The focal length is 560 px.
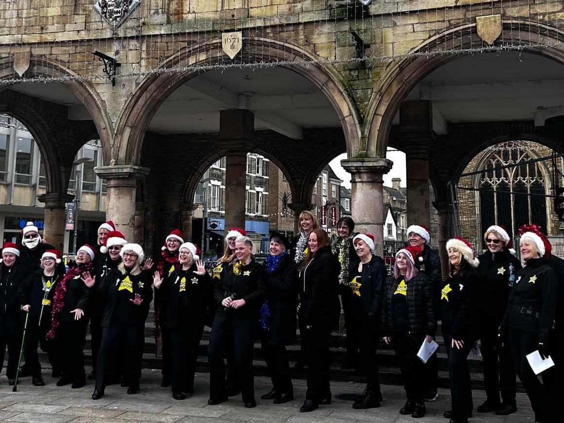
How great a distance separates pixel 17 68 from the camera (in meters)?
10.3

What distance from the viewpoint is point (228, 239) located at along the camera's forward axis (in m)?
6.05

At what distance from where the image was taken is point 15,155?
25811 millimetres

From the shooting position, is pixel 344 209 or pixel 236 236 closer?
pixel 236 236

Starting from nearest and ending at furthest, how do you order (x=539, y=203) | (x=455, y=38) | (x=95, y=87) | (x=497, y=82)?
(x=455, y=38) < (x=95, y=87) < (x=497, y=82) < (x=539, y=203)

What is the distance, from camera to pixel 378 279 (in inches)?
225

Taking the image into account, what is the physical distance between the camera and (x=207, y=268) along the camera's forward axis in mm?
7852

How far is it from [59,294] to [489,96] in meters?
9.99

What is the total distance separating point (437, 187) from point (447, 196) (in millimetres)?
458

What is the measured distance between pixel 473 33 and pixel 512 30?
54 cm

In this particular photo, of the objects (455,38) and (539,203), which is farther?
(539,203)

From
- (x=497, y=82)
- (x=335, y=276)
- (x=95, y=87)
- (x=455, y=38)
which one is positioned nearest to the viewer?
(x=335, y=276)

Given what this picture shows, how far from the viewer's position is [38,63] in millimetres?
10293

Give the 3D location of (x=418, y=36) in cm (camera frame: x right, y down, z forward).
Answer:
(209, -268, 861)

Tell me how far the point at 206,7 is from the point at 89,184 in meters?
21.6

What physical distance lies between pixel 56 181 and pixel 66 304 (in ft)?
29.0

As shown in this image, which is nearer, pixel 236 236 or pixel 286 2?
pixel 236 236

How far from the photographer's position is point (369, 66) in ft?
28.9

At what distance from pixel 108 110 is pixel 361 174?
459cm

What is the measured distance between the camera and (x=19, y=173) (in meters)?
26.0

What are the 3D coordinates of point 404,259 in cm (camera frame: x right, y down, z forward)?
(118, 46, 543)

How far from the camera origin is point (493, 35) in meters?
8.22

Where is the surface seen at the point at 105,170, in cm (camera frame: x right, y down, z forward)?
(-306, -72, 982)
